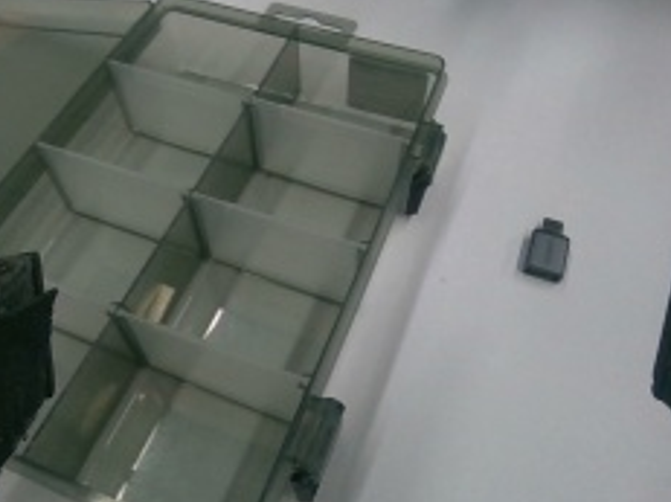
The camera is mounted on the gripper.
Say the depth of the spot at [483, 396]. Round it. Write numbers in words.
Twenty-two centimetres
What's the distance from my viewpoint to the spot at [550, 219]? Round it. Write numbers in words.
Twenty-five centimetres
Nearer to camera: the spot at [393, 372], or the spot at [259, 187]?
The spot at [393, 372]
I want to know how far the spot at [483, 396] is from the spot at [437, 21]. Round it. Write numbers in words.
Twenty centimetres
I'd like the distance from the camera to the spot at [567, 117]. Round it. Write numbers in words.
Twenty-nine centimetres
